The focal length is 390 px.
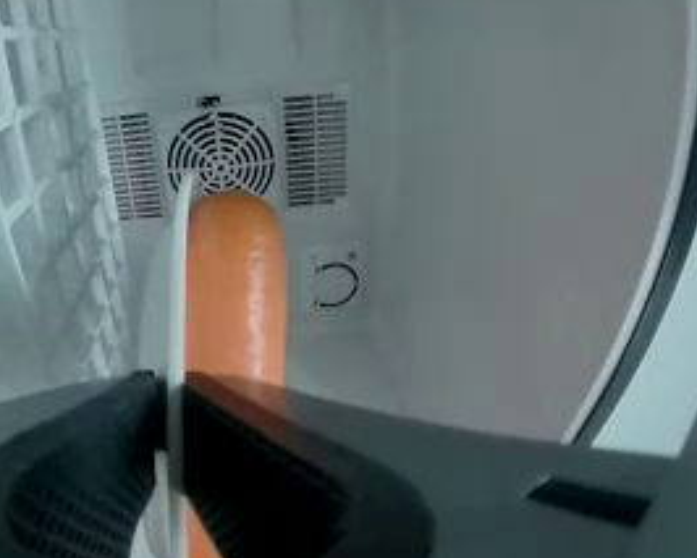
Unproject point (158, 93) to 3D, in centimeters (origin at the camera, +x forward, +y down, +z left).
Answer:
(23.7, -13.2, 12.7)

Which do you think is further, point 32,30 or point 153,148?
point 153,148

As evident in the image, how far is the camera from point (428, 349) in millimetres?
322

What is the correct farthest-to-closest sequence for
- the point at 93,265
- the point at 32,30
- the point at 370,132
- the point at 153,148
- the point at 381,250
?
the point at 381,250
the point at 370,132
the point at 153,148
the point at 93,265
the point at 32,30

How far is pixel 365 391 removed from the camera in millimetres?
349

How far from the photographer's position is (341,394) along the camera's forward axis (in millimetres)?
345

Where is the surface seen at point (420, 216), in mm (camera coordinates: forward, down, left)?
(309, -44, -54)

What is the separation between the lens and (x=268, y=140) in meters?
0.28

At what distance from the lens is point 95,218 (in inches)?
8.21

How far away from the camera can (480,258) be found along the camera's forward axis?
0.25 m

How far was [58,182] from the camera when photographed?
15.2 cm

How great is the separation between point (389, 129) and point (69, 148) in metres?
0.24

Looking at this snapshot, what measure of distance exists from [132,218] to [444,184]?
9.14 inches

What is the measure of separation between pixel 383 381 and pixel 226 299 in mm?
254

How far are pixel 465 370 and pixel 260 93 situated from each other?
23.4 cm

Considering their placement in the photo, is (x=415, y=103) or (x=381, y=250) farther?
(x=381, y=250)

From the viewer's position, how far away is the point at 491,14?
0.612 feet

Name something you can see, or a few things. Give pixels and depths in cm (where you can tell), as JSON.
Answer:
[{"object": "plate", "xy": [169, 292]}, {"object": "fan vent", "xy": [229, 148], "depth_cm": 27.4}, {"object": "orange food", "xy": [234, 281], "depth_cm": 13.1}, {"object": "white wire rack", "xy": [19, 108]}]
